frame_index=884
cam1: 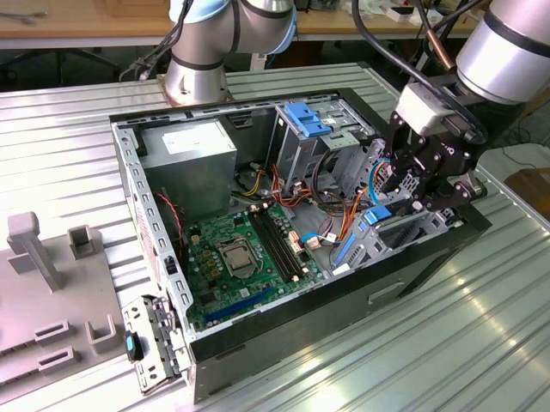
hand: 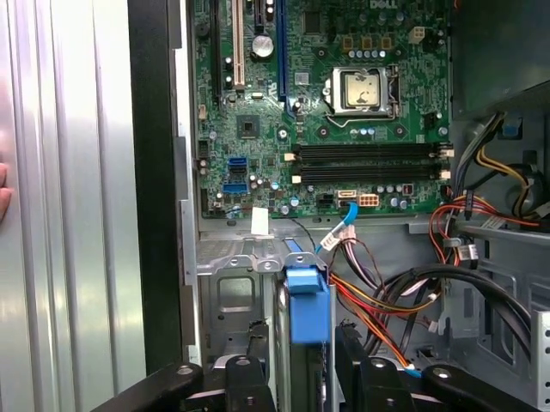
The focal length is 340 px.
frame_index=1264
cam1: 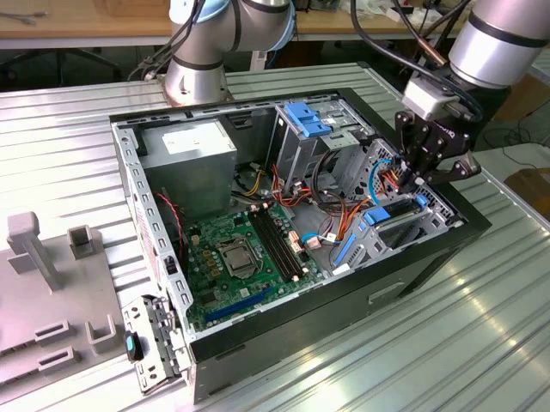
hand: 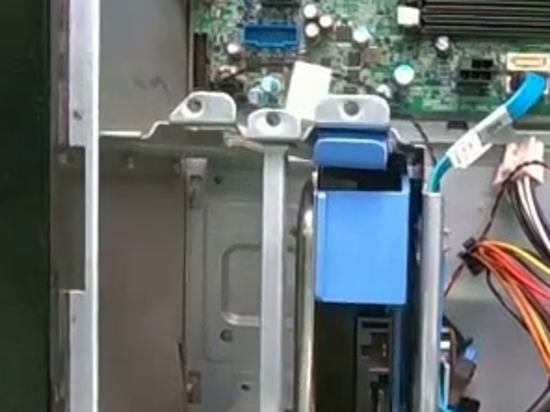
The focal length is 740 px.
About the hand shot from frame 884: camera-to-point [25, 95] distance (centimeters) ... 32.7
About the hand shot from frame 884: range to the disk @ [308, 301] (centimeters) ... 18.8
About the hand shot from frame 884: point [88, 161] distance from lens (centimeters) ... 33.4
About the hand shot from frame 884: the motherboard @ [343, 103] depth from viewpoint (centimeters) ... 32.1
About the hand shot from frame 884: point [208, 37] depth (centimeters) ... 31.4
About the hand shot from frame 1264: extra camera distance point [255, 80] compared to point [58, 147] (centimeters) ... 15.0
